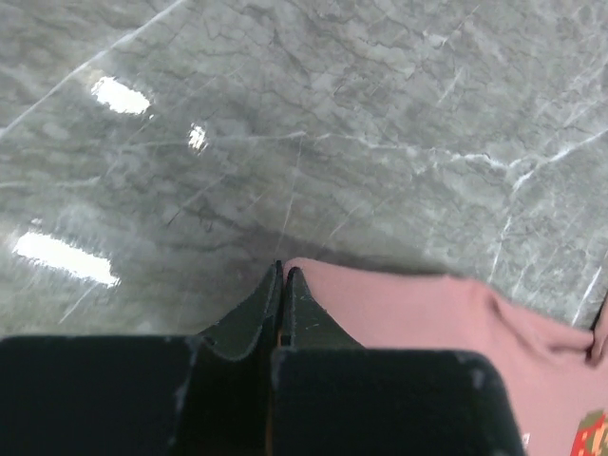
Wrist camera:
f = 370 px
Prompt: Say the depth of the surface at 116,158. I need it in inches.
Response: It's about 6.9 inches away.

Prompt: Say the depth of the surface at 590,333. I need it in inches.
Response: It's about 13.5 inches away.

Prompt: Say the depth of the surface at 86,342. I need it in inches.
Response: It's about 1.3 inches away.

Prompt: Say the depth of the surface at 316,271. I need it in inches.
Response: It's about 8.9 inches away.

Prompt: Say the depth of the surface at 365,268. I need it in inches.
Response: It's about 9.5 inches away.

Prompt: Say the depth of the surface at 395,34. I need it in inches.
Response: It's about 8.2 inches away.

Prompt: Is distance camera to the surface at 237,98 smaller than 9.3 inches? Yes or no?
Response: Yes

